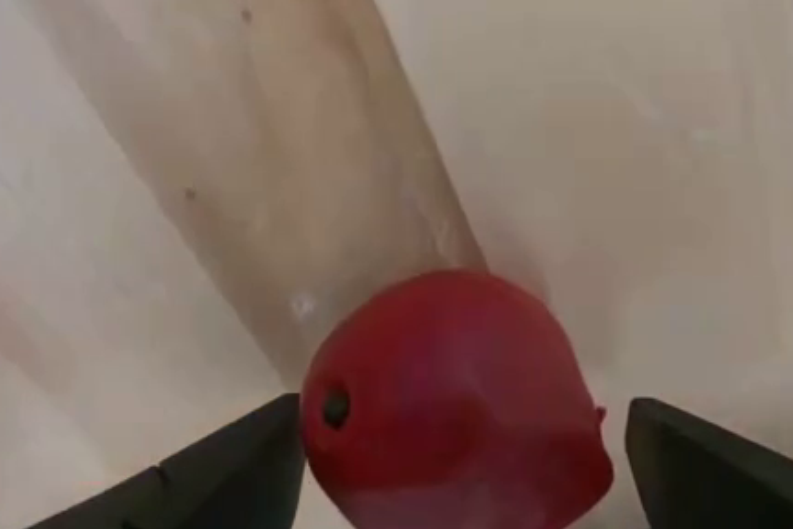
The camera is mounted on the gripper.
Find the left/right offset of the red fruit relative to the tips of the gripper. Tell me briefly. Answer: 6 millimetres left.
